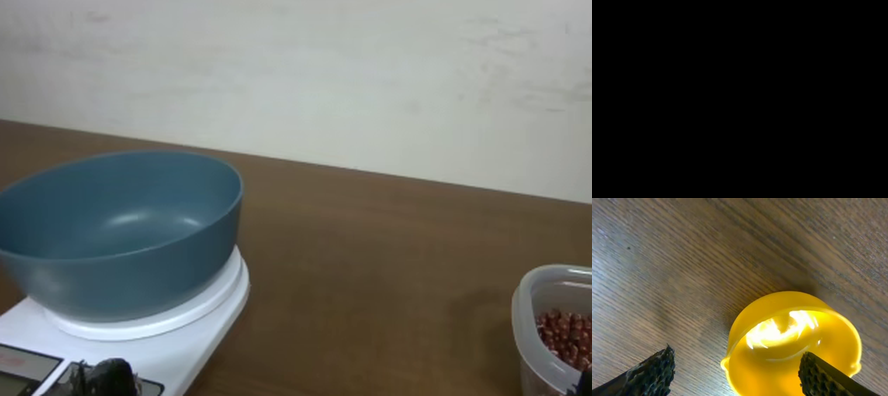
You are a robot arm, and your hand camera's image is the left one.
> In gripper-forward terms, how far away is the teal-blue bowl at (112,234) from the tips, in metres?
About 0.270 m.
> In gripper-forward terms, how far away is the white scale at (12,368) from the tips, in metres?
About 0.146 m.
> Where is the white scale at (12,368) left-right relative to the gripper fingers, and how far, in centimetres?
21.9 cm to the left.
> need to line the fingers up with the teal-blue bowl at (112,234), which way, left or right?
Left.
